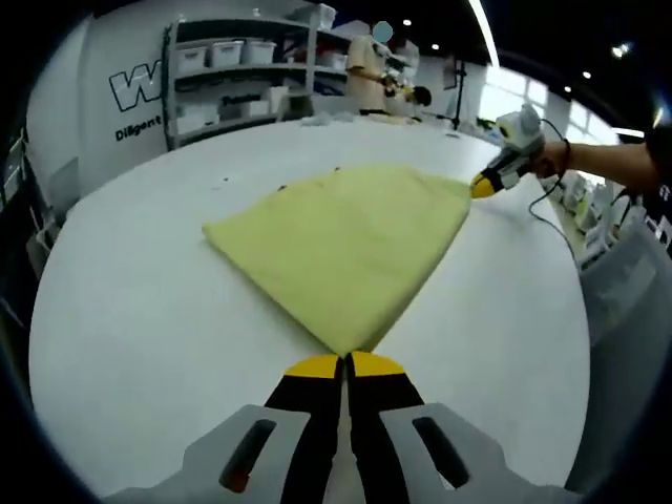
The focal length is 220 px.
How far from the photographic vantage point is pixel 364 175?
1.173ft

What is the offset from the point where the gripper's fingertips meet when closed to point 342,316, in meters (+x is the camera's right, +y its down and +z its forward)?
(0.004, -0.007, 0.020)

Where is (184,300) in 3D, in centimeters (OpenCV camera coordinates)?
(-13.4, 4.2, 15.4)

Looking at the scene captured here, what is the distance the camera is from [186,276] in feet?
0.574

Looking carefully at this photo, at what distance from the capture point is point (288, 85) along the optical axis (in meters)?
2.330

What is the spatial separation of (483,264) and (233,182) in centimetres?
39.2

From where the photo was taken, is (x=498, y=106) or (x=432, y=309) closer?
(x=432, y=309)

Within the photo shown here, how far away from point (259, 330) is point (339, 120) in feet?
3.859

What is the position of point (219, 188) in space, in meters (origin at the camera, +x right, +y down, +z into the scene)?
(-0.202, -0.105, 0.325)

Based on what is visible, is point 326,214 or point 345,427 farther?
point 326,214

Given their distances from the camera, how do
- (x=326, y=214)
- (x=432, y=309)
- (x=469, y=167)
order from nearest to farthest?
(x=432, y=309) → (x=326, y=214) → (x=469, y=167)

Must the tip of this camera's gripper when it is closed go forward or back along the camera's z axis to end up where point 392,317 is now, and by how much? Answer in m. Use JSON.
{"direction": "forward", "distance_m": 0.027}

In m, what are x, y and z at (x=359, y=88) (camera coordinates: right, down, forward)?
(0.139, -1.197, 1.325)

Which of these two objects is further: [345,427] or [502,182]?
[502,182]

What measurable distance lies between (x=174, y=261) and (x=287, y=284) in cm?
13.8

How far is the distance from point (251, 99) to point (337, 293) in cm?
293.4

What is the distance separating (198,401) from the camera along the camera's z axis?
9.6 centimetres

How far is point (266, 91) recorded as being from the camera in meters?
1.872

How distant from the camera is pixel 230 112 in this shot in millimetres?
2009

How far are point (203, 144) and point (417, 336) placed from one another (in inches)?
34.85

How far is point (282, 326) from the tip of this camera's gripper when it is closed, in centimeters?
4.6

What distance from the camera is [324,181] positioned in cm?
33.1

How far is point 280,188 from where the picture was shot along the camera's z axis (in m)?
0.309

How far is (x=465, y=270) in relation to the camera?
7.95 inches

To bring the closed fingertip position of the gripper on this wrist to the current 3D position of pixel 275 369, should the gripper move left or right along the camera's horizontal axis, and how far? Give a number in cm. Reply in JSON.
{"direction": "left", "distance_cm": 3.9}

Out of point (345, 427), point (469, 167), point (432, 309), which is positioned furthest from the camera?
point (469, 167)

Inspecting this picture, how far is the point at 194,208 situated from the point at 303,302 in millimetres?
245
